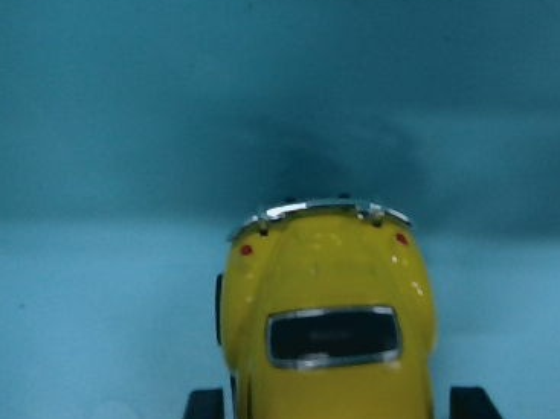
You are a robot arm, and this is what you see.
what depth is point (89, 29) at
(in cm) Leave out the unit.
16.9

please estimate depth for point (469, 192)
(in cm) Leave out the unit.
17.2

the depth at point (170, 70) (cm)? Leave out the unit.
17.0

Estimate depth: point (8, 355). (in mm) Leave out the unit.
185

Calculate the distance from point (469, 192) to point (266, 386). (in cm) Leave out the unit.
7.5

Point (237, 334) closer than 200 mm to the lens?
Yes.

